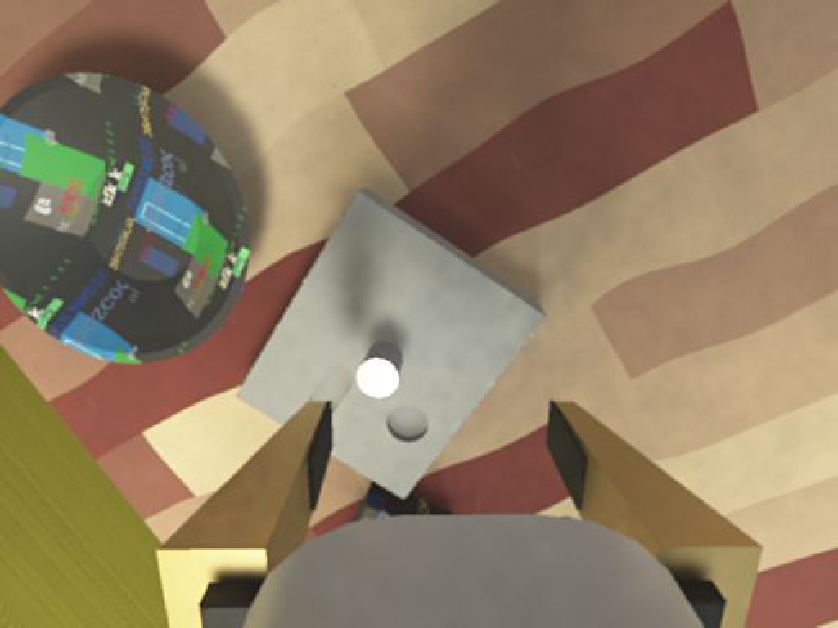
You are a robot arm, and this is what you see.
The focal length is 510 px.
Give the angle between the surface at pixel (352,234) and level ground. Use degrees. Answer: 0
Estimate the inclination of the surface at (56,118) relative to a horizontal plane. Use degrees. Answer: 39
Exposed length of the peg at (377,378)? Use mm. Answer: 20
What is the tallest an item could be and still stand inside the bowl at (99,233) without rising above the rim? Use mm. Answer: 21
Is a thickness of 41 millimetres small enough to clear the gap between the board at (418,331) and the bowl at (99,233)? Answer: no
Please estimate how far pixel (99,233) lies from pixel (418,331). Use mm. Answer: 143
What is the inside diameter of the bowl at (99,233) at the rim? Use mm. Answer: 102
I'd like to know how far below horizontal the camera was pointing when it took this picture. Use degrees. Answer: 73
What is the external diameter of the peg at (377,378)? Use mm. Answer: 15
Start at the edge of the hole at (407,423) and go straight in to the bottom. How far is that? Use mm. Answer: 5
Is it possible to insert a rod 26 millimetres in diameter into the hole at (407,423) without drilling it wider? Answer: no
